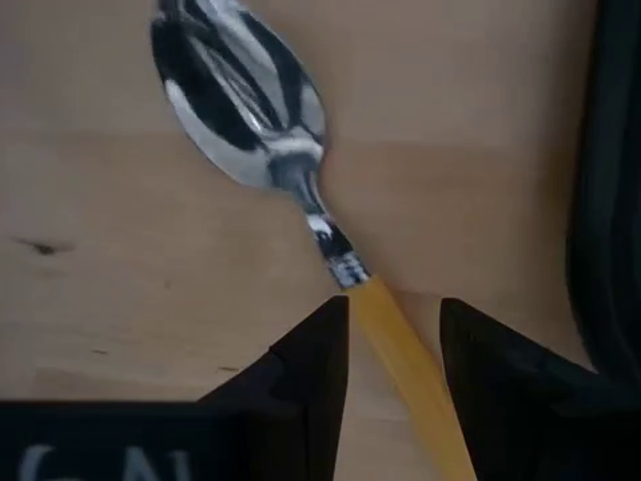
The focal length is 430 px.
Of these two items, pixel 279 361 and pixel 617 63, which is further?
pixel 617 63

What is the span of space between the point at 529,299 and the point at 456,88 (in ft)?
0.24

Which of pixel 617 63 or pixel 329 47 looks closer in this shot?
pixel 617 63

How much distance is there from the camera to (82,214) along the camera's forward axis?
0.589ft

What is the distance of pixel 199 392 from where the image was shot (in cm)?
18.0

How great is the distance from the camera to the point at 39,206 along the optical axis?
0.603 ft

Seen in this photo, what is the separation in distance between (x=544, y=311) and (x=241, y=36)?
0.13m

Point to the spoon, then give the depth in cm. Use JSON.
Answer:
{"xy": [243, 100], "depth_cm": 14.7}

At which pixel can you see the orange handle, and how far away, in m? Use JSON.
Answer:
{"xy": [390, 328], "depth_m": 0.148}

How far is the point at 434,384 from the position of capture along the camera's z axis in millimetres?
146

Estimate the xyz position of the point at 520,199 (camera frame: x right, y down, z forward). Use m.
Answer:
(0.064, -0.013, 0.133)

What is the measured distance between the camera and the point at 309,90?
0.14 metres

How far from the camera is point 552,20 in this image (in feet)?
0.40

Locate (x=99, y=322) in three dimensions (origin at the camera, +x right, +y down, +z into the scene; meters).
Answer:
(-0.091, 0.034, 0.186)

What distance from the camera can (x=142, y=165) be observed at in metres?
0.17

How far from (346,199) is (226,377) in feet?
0.28

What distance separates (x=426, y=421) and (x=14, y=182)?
0.19 m

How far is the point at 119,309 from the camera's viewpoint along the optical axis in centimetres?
18.3

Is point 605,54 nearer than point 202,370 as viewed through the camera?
Yes
